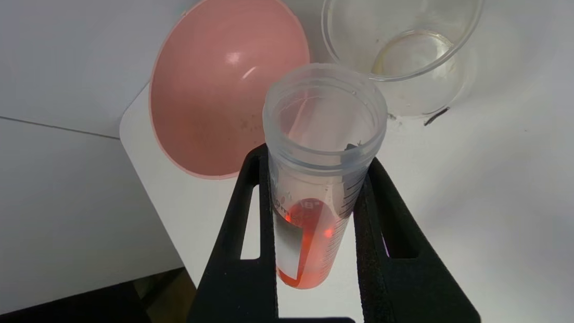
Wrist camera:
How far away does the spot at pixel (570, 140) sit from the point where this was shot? ~8.9 in
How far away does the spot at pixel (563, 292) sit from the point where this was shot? ~8.6 in
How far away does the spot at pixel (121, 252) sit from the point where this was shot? ~26.6 in
